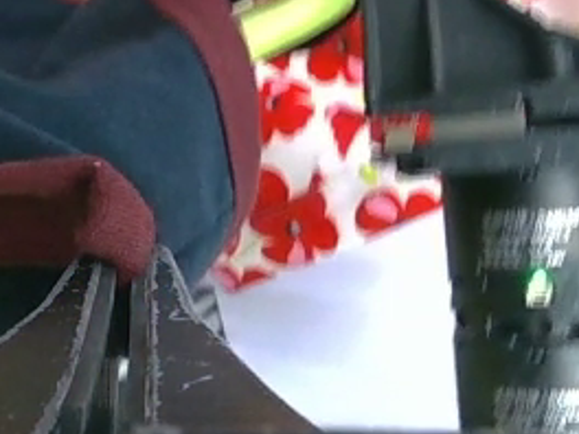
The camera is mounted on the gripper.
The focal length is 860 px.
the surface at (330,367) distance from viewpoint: 34 in
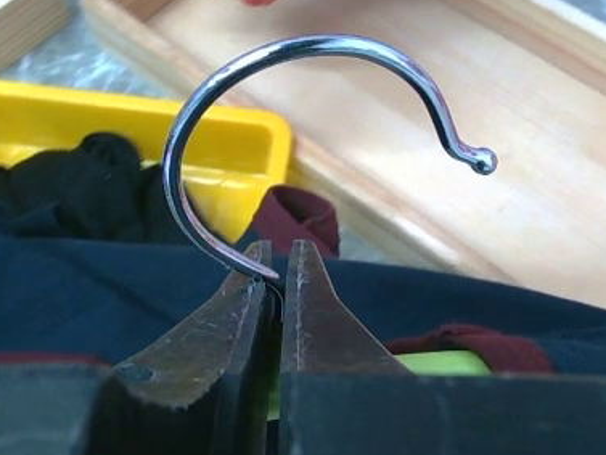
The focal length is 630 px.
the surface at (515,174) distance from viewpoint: 18 in
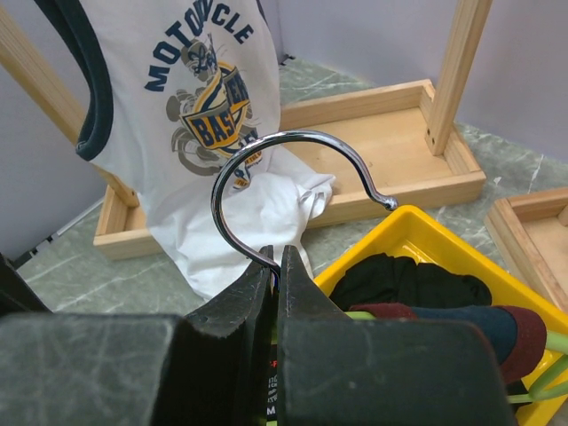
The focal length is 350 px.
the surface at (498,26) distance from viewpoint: 19 in
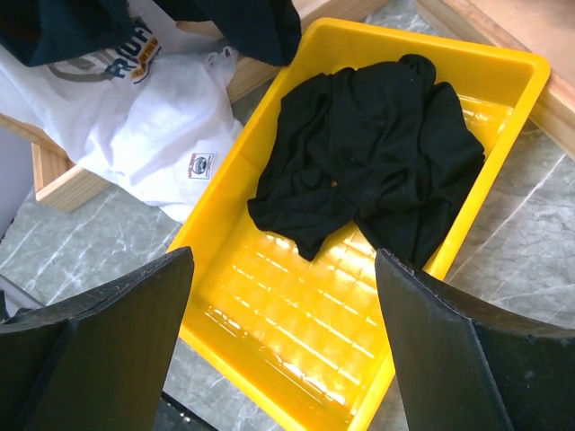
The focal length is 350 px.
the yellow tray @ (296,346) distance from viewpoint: 14 in
